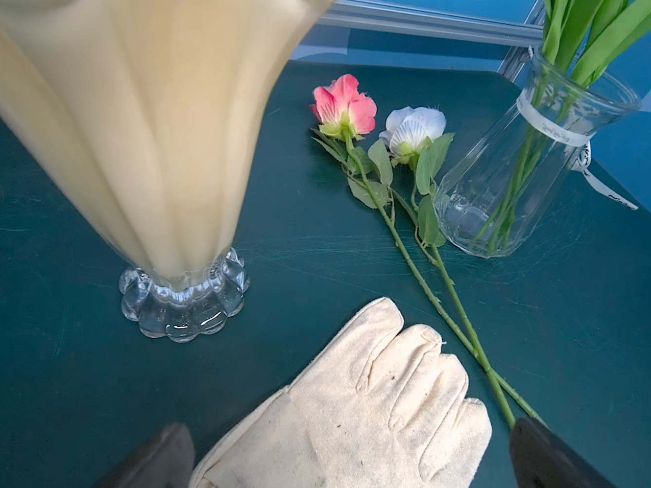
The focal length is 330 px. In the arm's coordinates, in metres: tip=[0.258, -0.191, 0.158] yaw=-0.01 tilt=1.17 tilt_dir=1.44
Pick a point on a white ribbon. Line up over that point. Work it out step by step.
White ribbon: pixel (540, 122)
Spot straight below the gripper: (290, 475)
Gap right in the image ~ 0.160 m
Gap up in the image ~ 0.217 m
Image right, in the arm's axes = (cos(yaw), sin(yaw)) = (cos(-0.01), sin(-0.01)) = (1.000, -0.010)
Image up, in the arm's axes = (-sin(yaw), cos(yaw)) = (0.010, 1.000)
Move = gap right * image right + gap up * image up = 0.160 * (1.000, -0.010) + 0.217 * (0.010, 1.000) = (0.162, 0.215) m
New position = tip + move = (0.258, -0.191) + (0.162, 0.215) = (0.420, 0.024) m
Distance to move = sqrt(0.162**2 + 0.215**2) = 0.269 m
Lined up to begin with (within 0.02 m)? 0.269 >= 0.02, so no
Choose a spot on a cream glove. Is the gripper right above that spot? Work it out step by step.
Cream glove: pixel (373, 433)
Spot straight below the gripper: (290, 475)
Gap right in the image ~ 0.055 m
Gap up in the image ~ 0.025 m
Image right, in the arm's axes = (cos(yaw), sin(yaw)) = (cos(-0.01), sin(-0.01)) = (1.000, -0.010)
Image up, in the arm's axes = (-sin(yaw), cos(yaw)) = (0.010, 1.000)
Move = gap right * image right + gap up * image up = 0.055 * (1.000, -0.010) + 0.025 * (0.010, 1.000) = (0.055, 0.024) m
New position = tip + move = (0.258, -0.191) + (0.055, 0.024) = (0.313, -0.167) m
Distance to move = sqrt(0.055**2 + 0.024**2) = 0.060 m
Lined up (within 0.02 m)? 0.060 >= 0.02, so no
